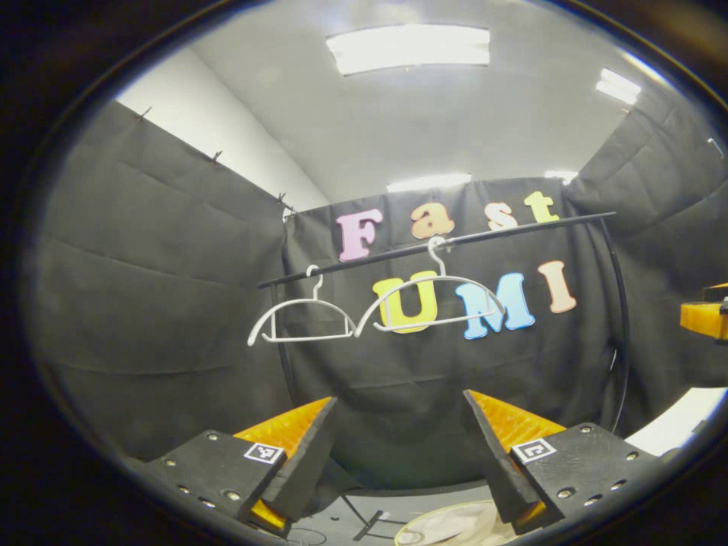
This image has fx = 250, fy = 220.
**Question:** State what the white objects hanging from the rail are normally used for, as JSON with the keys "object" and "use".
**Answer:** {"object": "clothes hanger", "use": "hanging up clothes"}

**Question:** closest to cam between the black rail at (488, 234) and the spot at (365, 248)? Reply in plain English.
**Answer:** Measured from the camera, the closer of the black rail at (488, 234) and the spot at (365, 248) is the black rail at (488, 234).

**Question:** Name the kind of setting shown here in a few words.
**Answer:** An indoor space enclosed by black curtains

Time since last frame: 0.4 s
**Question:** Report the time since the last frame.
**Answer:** The time since the last frame is 0.4 s.

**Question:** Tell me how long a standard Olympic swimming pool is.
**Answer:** A standard Olympic swimming pool is 50 metres long.

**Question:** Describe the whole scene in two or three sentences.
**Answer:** Two white clothes hangers hang from a black rail in front of black fabric, where colourful letters spell "Fast UMI". A black and orange gripper with a square marker on each finger reaches in from the bottom of the fisheye view. Bright light panels are set in the ceiling above.

